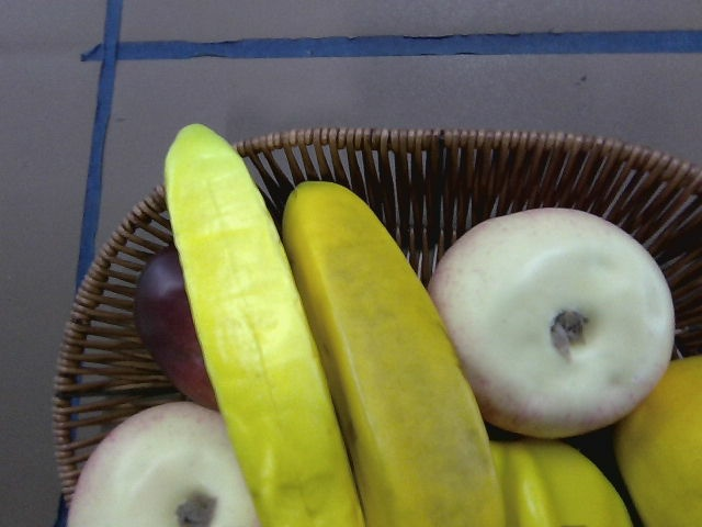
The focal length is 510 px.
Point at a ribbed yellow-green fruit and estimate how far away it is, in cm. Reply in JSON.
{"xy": [412, 428], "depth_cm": 14.4}
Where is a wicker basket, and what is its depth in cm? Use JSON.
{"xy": [432, 183], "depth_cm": 21.0}
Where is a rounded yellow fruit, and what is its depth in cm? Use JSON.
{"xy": [659, 436], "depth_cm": 15.7}
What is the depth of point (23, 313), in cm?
27.8
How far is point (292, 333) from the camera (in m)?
0.156
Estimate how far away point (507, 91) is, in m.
0.234
